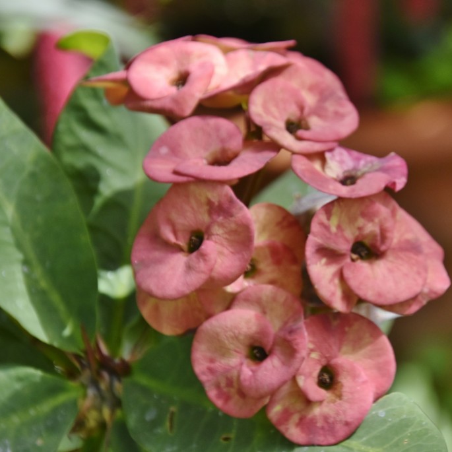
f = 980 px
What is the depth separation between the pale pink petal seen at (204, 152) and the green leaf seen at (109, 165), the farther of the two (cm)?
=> 3.4 cm.
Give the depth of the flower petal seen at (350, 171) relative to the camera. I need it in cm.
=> 20.6 cm.
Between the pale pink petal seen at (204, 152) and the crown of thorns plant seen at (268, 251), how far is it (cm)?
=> 2.4 cm.
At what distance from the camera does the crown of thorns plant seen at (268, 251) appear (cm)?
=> 20.1 cm.
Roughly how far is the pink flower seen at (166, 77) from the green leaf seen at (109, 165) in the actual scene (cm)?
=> 3.3 cm.
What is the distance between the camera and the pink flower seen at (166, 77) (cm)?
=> 21.4 cm.
